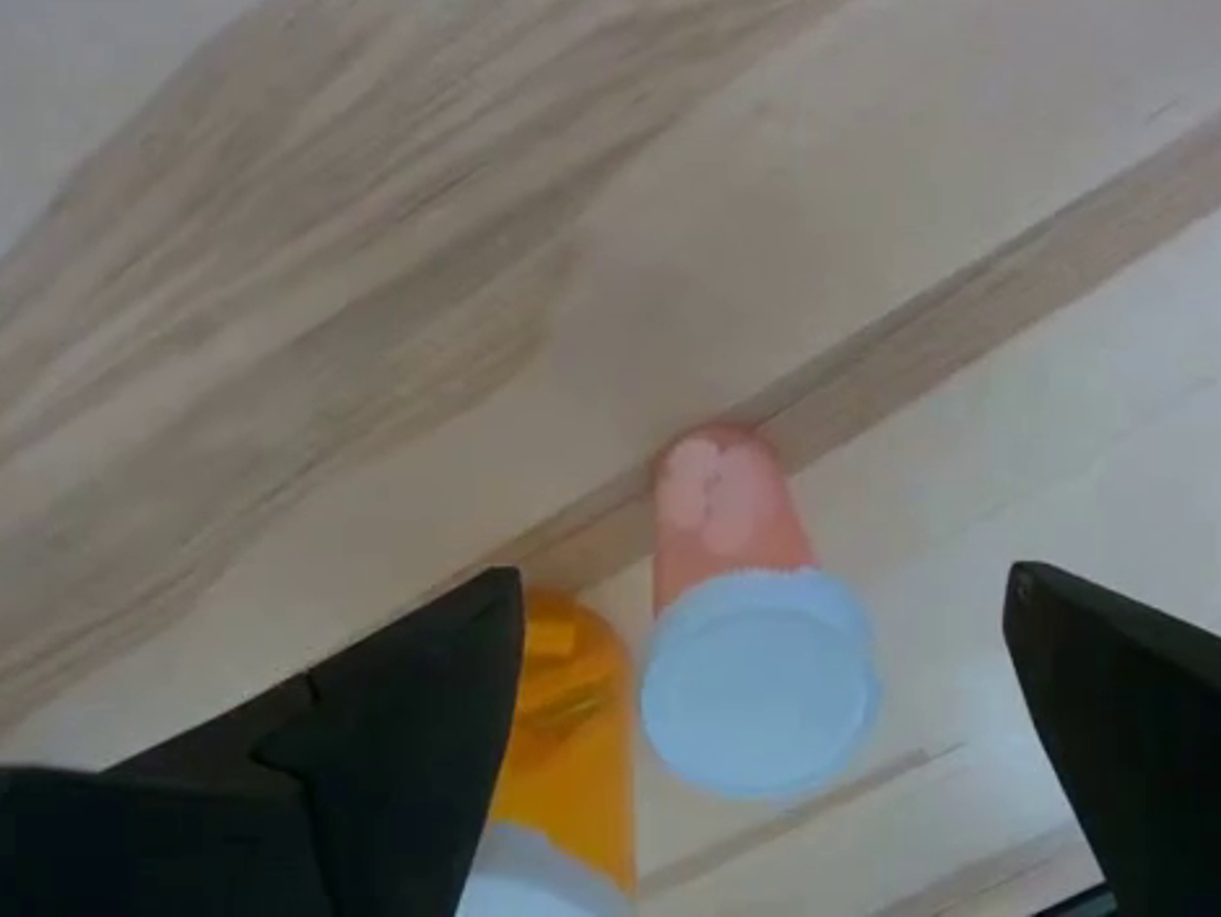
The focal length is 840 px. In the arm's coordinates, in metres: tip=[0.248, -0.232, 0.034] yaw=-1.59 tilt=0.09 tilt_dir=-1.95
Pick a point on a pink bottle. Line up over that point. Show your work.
Pink bottle: pixel (733, 629)
Going straight down, the gripper lands at: (766, 604)
Error right in the image: about -0.006 m
Error up in the image: about 0.008 m (measured in the arm's xy plane; from this camera angle, the point appears below the landing spot)
Image right, in the arm's axes = (cos(yaw), sin(yaw)) = (cos(-1.59), sin(-1.59)) = (-0.019, -1.000)
Image up, in the arm's axes = (-sin(yaw), cos(yaw)) = (1.000, -0.019)
Move = error right * image right + error up * image up = -0.006 * (-0.019, -1.000) + 0.008 * (1.000, -0.019) = (0.008, 0.006) m
New position = tip + move = (0.248, -0.232) + (0.008, 0.006) = (0.256, -0.226) m
Length of the move = sqrt(0.008^2 + 0.006^2) = 0.010 m
Lined up before the move (within 0.02 m)? 0.010 < 0.02, so yes
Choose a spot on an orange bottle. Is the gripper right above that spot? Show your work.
Orange bottle: pixel (565, 736)
Going straight down, the gripper lands at: (766, 604)
Error right in the image: about -0.028 m
Error up in the image: about -0.032 m
Image right, in the arm's axes = (cos(yaw), sin(yaw)) = (cos(-1.59), sin(-1.59)) = (-0.019, -1.000)
Image up, in the arm's axes = (-sin(yaw), cos(yaw)) = (1.000, -0.019)
Move = error right * image right + error up * image up = -0.028 * (-0.019, -1.000) + (-0.032) * (1.000, -0.019) = (-0.031, 0.029) m
New position = tip + move = (0.248, -0.232) + (-0.031, 0.029) = (0.217, -0.203) m
Length of the move = sqrt((-0.031)^2 + 0.029^2) = 0.042 m
Lined up (within 0.02 m)? 0.042 >= 0.02, so no
